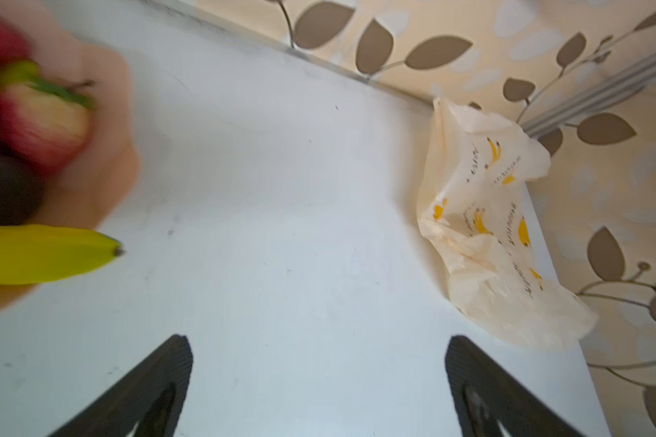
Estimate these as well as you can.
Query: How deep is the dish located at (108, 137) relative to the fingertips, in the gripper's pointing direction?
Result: 0.157 m.
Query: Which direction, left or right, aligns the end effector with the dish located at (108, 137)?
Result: Left.
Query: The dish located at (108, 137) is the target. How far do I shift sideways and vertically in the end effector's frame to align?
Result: 0.178 m left, 0.032 m up.
